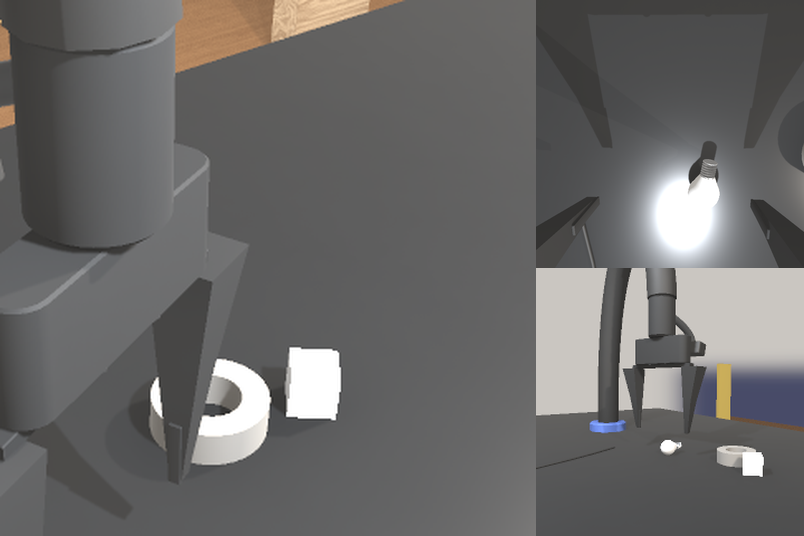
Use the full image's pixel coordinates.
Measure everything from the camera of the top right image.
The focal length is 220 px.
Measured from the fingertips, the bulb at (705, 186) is 2.8 cm away.
